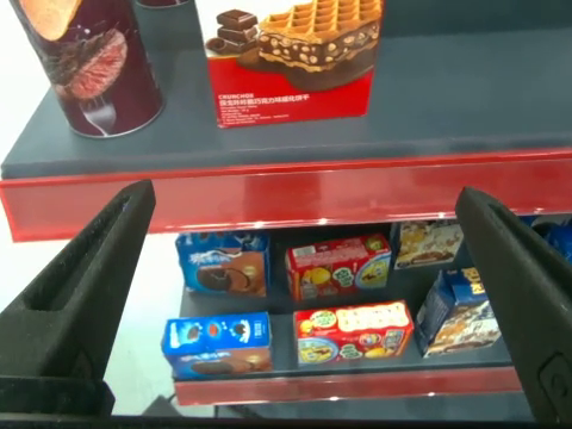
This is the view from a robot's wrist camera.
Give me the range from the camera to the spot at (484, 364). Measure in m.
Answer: 0.536m
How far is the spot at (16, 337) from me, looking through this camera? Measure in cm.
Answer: 7.1cm
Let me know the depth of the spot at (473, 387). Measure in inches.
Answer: 21.8in
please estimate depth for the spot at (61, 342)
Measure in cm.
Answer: 7.2cm
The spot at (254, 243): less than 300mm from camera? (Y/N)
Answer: N
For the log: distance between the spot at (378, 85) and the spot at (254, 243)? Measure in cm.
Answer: 34.4cm
